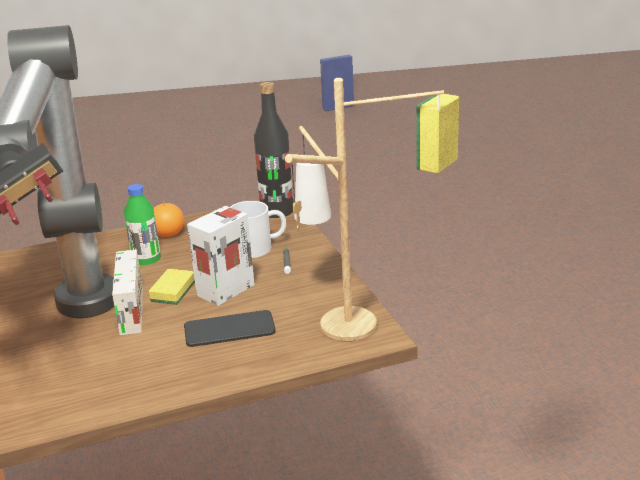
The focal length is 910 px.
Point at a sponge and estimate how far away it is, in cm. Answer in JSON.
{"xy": [172, 286], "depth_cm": 175.4}
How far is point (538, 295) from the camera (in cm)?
294.7
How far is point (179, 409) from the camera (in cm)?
146.5
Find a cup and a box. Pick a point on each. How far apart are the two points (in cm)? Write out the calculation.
Cup: at (312, 193), depth ≈ 162.2 cm
Box: at (221, 254), depth ≈ 169.7 cm
Difference in the image plane ≈ 20.2 cm
Depth difference = 169.7 - 162.2 = 7.5 cm
Distance = √(difference in the image plane² + depth difference²) = √(20.2² + 7.5²) = 21.5 cm
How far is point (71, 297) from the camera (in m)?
1.718
